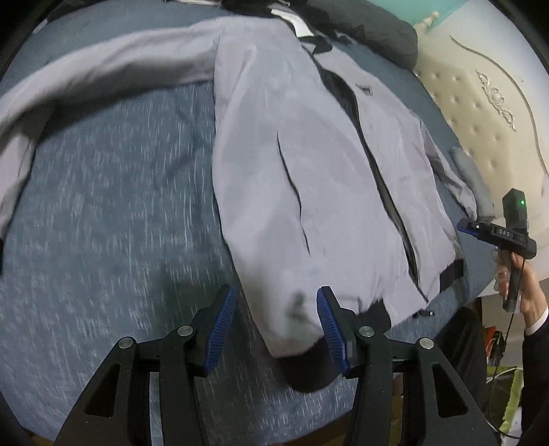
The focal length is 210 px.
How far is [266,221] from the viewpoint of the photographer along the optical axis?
18.0 centimetres

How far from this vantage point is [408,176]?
1.121ft

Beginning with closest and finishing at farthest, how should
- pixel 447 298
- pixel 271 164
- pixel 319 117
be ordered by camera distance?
1. pixel 271 164
2. pixel 319 117
3. pixel 447 298

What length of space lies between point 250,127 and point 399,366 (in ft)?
0.736

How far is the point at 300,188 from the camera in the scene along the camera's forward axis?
0.209 m

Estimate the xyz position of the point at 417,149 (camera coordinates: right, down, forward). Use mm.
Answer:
(313, -181, 362)

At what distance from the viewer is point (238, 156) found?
0.182 meters

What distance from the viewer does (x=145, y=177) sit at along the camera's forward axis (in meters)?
0.158

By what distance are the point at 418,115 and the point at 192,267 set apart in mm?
855

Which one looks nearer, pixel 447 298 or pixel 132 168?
pixel 132 168

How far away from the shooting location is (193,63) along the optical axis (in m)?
0.174

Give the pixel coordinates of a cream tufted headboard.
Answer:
(480, 113)

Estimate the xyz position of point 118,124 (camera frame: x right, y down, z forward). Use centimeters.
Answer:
(-16.5, -11.2, 15.4)

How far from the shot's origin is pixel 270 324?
15.7 centimetres

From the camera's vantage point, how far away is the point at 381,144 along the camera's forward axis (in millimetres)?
333

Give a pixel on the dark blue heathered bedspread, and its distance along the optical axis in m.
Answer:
(103, 240), 0.137 m

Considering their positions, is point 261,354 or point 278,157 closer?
point 261,354

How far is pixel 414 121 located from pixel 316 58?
27.7 cm

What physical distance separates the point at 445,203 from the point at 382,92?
32.8 cm
